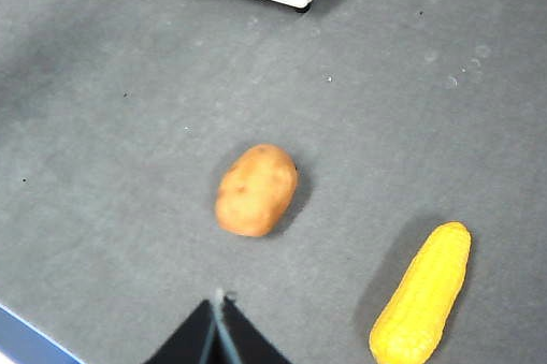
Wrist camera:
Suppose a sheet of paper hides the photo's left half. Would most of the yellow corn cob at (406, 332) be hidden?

no

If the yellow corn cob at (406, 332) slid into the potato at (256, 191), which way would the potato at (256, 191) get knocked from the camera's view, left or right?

left

